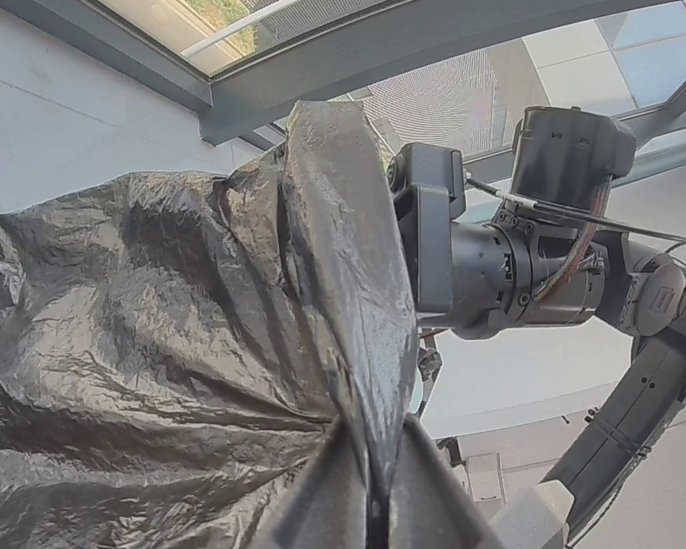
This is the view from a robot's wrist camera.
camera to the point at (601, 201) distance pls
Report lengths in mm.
Around 169 mm.

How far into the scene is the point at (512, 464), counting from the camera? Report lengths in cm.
280.3 cm.

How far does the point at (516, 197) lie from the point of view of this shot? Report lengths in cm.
I'd say 18.9 cm.

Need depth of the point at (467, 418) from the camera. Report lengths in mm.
Close to 2033 mm.

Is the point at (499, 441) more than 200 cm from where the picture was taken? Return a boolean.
true

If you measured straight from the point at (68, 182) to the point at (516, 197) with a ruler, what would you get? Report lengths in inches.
~26.6 in

